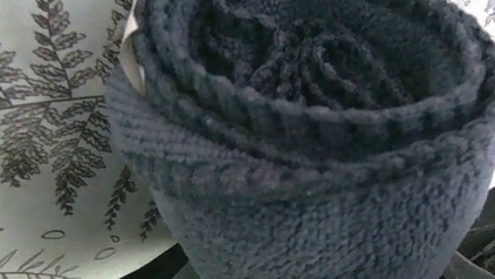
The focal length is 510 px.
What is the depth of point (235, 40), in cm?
8.5
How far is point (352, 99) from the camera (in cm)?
8.2
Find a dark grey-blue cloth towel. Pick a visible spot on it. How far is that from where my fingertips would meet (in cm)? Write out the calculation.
Where the fingertips would meet: pixel (311, 235), depth ≈ 14.9 cm
Dark grey-blue cloth towel: pixel (306, 137), depth ≈ 6.7 cm
Ahead = object depth − fingertip depth = 6.7 − 14.9 = -8.2 cm
Right of the fingertips ≈ 0.1 cm
Down from the fingertips ≈ -2.4 cm
Total distance = √(ahead² + right² + down²) = √((-8.2)² + 0.1² + (-2.4)²) = 8.5 cm
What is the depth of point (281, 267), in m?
0.077
